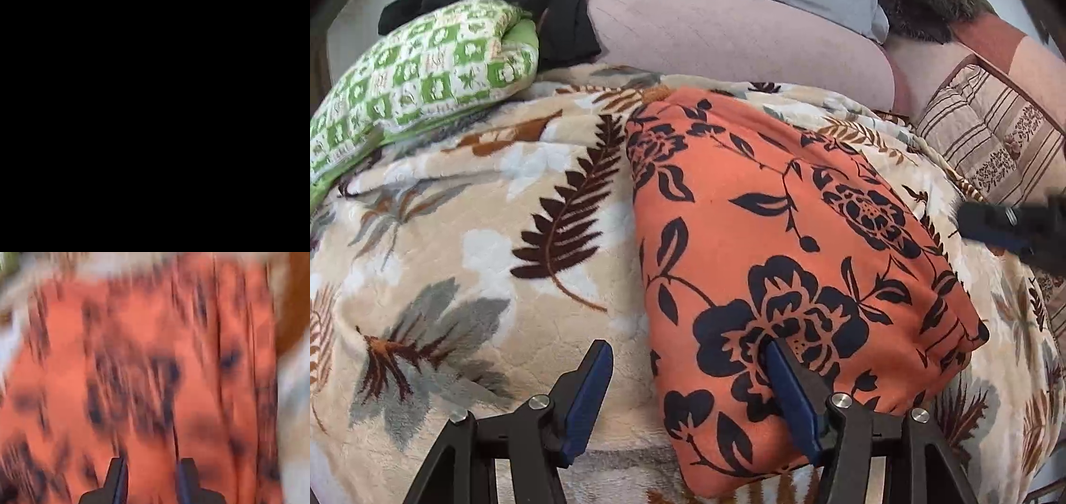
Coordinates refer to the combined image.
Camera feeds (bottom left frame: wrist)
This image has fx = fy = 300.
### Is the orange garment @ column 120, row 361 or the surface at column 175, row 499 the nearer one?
The surface at column 175, row 499

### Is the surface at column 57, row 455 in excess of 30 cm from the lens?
Nope

